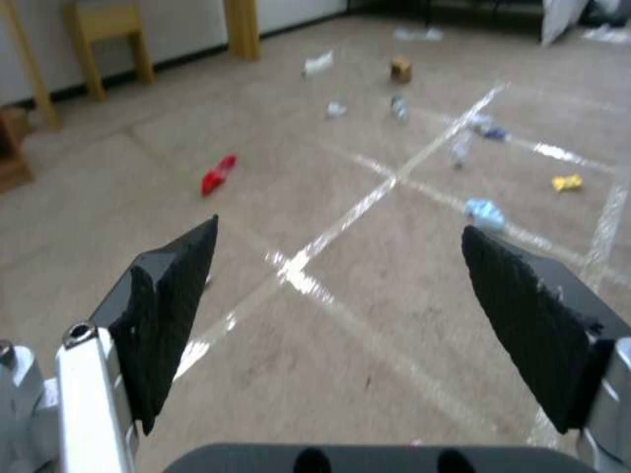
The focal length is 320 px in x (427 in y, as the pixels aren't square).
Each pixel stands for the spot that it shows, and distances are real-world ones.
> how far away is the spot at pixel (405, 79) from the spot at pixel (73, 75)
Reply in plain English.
Roughly 206 centimeters in a straight line.
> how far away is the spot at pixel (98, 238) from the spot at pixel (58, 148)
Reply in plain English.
Roughly 77 centimeters in a straight line.
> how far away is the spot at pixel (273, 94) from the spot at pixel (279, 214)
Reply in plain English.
Roughly 100 centimeters in a straight line.
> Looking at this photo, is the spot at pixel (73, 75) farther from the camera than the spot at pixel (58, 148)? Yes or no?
yes
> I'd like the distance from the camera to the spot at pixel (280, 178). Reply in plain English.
Looks like 125 centimeters.
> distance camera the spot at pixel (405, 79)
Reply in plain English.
The spot at pixel (405, 79) sits about 193 centimeters away.
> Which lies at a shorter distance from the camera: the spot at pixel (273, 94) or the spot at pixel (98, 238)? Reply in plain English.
The nearer one is the spot at pixel (98, 238).
